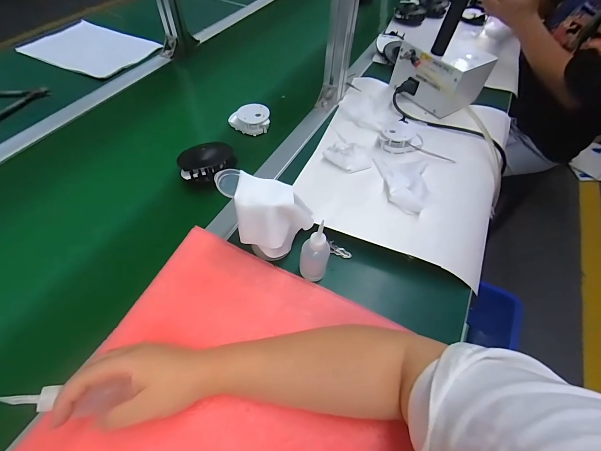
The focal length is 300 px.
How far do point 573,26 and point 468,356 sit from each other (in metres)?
0.862

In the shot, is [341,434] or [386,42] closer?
[341,434]

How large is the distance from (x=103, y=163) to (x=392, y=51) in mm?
758

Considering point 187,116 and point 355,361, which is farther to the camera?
point 187,116

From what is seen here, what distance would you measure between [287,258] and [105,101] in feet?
1.907

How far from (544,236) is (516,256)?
197mm

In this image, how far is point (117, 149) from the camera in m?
0.743

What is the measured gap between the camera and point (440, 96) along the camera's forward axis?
62.8 centimetres

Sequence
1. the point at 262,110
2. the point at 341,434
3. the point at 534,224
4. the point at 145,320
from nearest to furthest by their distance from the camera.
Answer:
the point at 341,434
the point at 145,320
the point at 262,110
the point at 534,224

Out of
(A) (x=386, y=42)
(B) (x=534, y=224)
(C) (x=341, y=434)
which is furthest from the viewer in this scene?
(B) (x=534, y=224)

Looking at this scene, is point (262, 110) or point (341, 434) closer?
point (341, 434)

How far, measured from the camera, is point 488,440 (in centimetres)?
18.4

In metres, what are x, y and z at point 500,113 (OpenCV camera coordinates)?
(0.417, -0.234, 0.635)

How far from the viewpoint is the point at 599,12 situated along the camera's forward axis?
62.9 centimetres

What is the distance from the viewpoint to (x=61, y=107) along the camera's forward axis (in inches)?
25.89

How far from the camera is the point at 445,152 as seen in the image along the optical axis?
560mm

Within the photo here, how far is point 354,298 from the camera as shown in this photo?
18.89 inches

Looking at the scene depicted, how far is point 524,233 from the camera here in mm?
1396

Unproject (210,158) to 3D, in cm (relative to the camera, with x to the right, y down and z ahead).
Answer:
(-15.1, -11.3, 51.2)

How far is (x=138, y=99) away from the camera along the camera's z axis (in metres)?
0.728

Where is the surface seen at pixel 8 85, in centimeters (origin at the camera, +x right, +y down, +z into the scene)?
(-62.7, -30.1, 65.4)

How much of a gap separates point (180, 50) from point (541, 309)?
1.814m

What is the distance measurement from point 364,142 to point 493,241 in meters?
1.115
